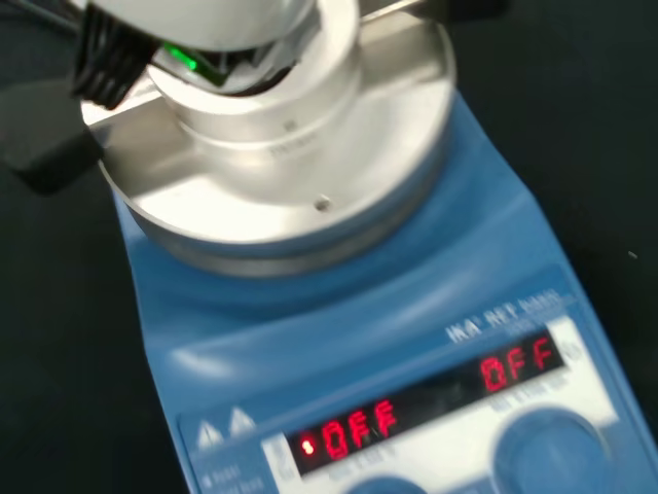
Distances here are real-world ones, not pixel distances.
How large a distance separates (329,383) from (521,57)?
22.7cm

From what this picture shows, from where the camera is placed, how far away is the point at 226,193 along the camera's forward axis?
8.43 inches

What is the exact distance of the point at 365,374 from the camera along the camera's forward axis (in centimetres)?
22.5

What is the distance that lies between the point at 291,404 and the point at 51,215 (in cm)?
19.4

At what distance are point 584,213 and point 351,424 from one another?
16.2 centimetres

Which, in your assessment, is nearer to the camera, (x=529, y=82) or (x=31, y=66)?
(x=529, y=82)

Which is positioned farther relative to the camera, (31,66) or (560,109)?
(31,66)

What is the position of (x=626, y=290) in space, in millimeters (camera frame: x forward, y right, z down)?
(285, 132, 19)

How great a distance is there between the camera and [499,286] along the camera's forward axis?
230 mm

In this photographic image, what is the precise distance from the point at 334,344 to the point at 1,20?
1.106 ft

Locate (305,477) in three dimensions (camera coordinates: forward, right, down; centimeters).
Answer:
(21.8, -0.9, 7.9)

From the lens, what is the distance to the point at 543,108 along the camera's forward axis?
33.5 centimetres

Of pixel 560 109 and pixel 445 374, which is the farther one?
pixel 560 109

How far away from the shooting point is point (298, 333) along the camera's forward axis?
23.3cm

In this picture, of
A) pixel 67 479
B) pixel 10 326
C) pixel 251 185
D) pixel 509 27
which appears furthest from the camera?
pixel 509 27

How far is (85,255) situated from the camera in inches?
12.87

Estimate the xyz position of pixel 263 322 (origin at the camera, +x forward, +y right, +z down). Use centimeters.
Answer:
(23.6, -2.6, 2.8)

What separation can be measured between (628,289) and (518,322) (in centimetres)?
8.9

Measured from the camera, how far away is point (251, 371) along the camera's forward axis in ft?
0.750

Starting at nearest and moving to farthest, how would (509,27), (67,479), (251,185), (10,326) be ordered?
(251,185) → (67,479) → (10,326) → (509,27)

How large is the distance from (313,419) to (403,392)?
0.033 m

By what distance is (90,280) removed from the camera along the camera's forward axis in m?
0.320

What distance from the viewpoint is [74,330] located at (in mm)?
308
